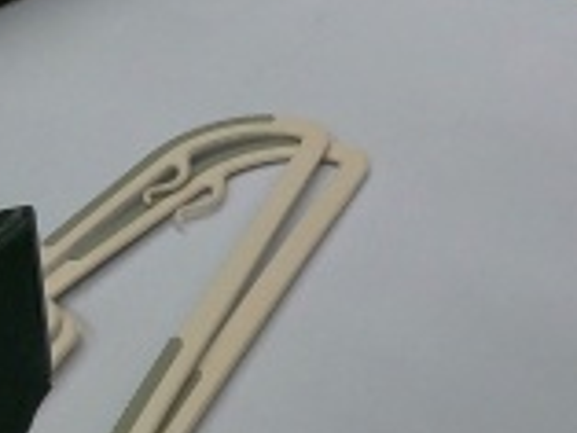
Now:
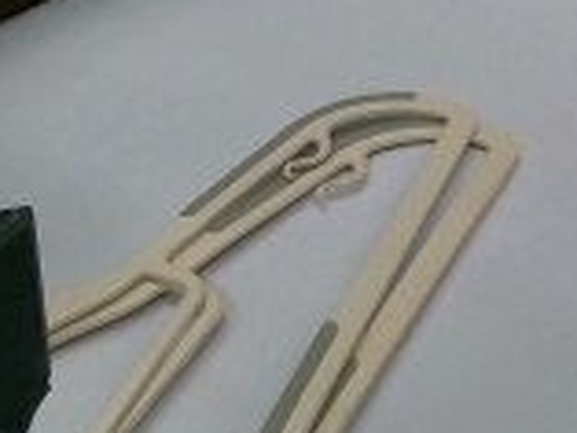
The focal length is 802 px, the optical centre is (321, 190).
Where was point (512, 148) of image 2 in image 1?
[362, 163]
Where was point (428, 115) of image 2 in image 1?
[284, 135]
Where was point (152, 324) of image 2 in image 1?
hidden
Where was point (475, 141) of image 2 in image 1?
[327, 158]
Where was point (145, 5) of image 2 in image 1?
[24, 42]
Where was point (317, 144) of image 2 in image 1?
[177, 170]
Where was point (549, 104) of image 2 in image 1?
[400, 119]
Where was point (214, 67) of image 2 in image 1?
[88, 100]
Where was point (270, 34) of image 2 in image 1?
[143, 65]
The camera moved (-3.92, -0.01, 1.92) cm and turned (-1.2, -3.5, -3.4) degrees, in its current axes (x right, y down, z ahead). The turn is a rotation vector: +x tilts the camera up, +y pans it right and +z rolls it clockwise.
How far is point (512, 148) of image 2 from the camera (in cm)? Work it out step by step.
Match in image 1: (362, 163)
Lens distortion: small
Corrected for the turn = (362, 163) rotated by (1.2, 3.5, 3.4) degrees = (413, 150)
Shift in x = 413 − 512 = -99 px
Pixels from centre = 413 − 321 = 92 px
Depth = (focal length × move right − pixels from centre × move ahead) ÷ shift = (802 × (-3.92) − 92 × 1.92) ÷ (-99) = (-3143.84 − 176.64) ÷ (-99) = -3320.48 ÷ (-99) = 33.5 cm
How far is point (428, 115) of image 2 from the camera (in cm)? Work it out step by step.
Match in image 1: (284, 135)
Lens distortion: small
Corrected for the turn = (284, 135) rotated by (1.2, 3.5, 3.4) degrees = (337, 118)
Shift in x = 337 − 428 = -91 px
Pixels from centre = 337 − 321 = 16 px
Depth = (focal length × move right − pixels from centre × move ahead) ÷ shift = (802 × (-3.92) − 16 × 1.92) ÷ (-91) = (-3143.84 − 30.72) ÷ (-91) = -3174.56 ÷ (-91) = 34.9 cm
